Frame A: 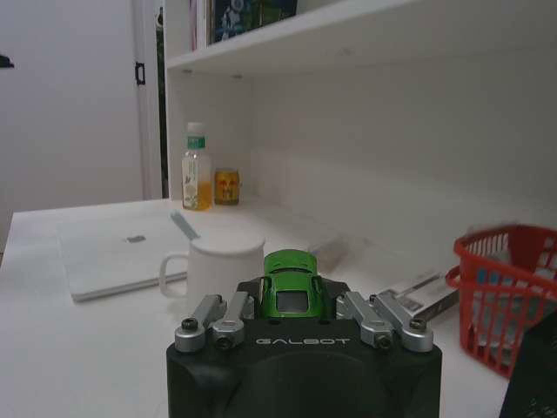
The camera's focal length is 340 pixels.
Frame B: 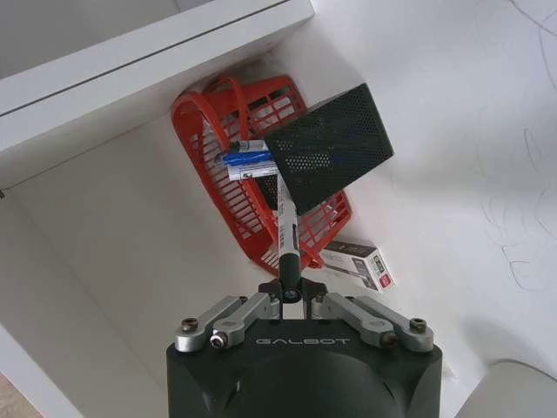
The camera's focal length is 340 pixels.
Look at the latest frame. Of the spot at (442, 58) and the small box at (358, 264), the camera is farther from the small box at (358, 264).
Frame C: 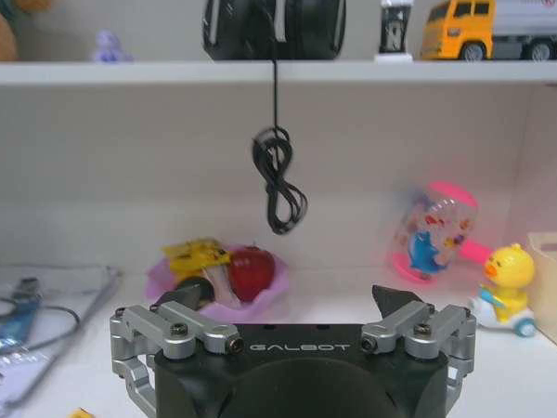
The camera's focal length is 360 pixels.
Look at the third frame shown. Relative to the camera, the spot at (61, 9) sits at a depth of 21.0 in.
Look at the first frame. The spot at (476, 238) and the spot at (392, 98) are 11.7 in apart.
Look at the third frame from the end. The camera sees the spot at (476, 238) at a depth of 14.9 in.
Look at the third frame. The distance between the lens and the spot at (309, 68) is 14.4 in.
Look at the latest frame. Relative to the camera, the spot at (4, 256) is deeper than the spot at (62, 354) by 7.5 in.
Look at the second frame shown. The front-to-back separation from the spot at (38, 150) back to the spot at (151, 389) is 6.9 in.
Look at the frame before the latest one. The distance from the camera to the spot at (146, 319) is 19.4 in.
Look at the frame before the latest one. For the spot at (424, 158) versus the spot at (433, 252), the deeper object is the spot at (433, 252).
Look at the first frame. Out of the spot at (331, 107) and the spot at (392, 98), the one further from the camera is the spot at (331, 107).
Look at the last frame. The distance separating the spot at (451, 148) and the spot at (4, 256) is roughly 32.2 in.
